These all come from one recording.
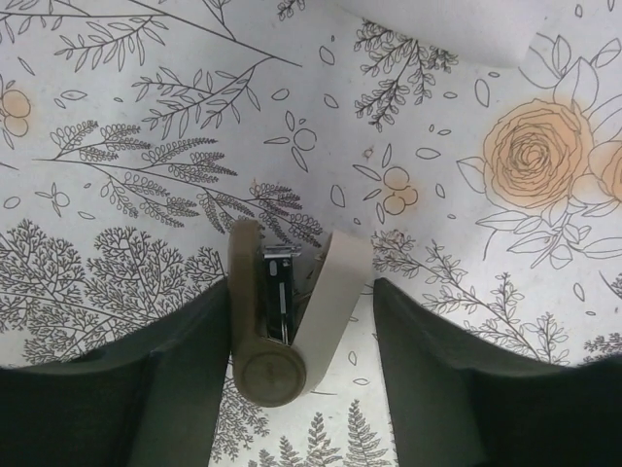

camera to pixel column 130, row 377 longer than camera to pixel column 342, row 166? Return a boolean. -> False
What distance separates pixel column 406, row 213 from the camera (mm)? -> ~144 mm
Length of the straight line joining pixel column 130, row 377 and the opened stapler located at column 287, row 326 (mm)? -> ~75 mm
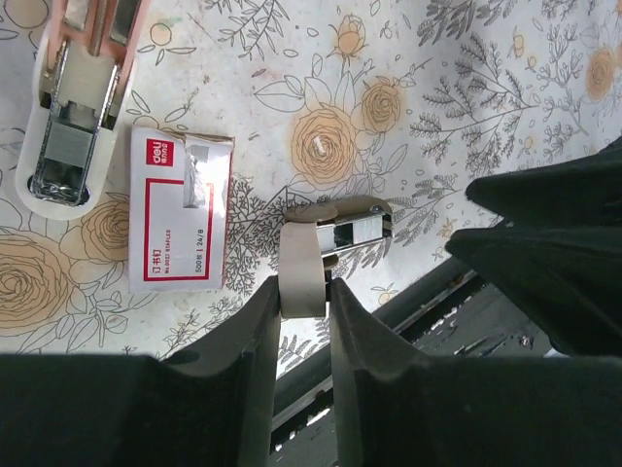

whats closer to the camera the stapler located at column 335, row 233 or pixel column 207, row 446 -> Pixel column 207, row 446
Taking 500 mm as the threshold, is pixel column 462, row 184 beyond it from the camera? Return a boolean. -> False
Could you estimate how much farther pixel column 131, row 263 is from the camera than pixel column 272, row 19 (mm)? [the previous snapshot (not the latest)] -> ~23 mm
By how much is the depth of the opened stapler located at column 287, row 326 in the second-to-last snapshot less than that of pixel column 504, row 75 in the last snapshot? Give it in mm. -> 115 mm
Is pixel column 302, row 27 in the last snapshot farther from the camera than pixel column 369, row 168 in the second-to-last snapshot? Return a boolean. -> True
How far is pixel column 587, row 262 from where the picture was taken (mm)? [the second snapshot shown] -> ~137 mm
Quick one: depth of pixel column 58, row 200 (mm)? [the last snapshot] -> ~131 mm
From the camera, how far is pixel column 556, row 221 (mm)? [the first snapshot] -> ~144 mm
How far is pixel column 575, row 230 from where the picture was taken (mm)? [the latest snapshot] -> ~142 mm
